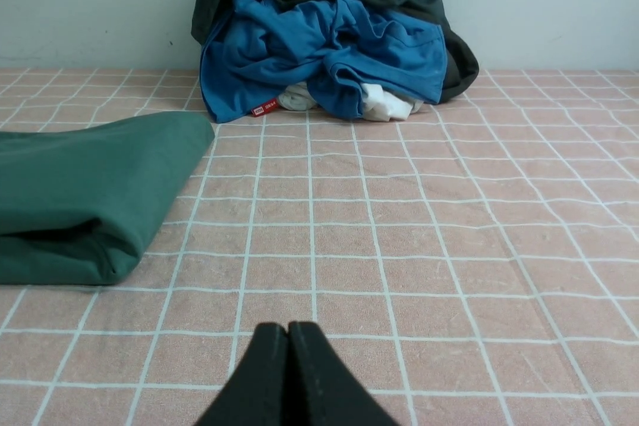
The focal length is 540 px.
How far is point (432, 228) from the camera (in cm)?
42.7
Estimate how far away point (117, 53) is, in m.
0.761
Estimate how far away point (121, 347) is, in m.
0.328
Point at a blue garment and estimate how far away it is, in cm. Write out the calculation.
Pixel: (336, 44)
Edge pixels: (201, 60), (446, 60)
Apparent span = 446 - 201 = 245 px
Physical span: about 27.2 cm
Distance from the camera = focal length * physical span / apparent span = 540 * 27.2 / 245 = 60.0 cm
